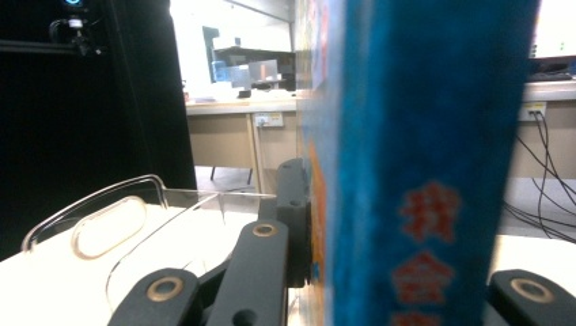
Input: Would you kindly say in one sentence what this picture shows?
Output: A close-up from a gripper's camera shows a blue object with red Chinese characters between dark gripper fingers, with a white table and a room with desks behind it.
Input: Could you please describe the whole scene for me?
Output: A blue object with red Chinese characters stands upright very close to the camera, between the dark fingers of a gripper. A clear container with a handle-like opening sits on a white surface to the left, beside a tall black area. In the background there are desks with items on top, and black cables hang down on the right.
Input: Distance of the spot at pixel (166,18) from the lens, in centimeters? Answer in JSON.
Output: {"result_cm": 141.2}
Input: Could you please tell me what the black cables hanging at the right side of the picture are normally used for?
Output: Carrying power or data
